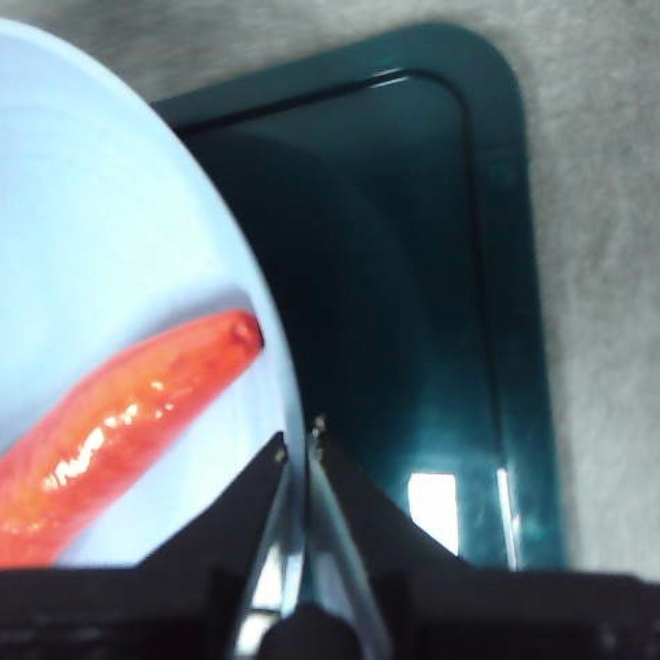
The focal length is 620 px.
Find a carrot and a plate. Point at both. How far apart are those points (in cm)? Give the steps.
Carrot: at (18, 512), depth: about 16.4 cm
Plate: at (39, 227), depth: about 17.9 cm
Difference in the image plane: about 7.7 cm
Depth difference = 17.9 - 16.4 = 1.5 cm
Distance = sqrt(difference in the image plane^2 + depth difference^2) = sqrt(7.7^2 + 1.5^2) = 7.8 cm
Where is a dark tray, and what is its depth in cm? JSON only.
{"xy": [366, 161], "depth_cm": 16.4}
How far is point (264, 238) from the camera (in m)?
0.176
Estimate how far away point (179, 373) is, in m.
0.149
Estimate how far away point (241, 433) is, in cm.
15.9
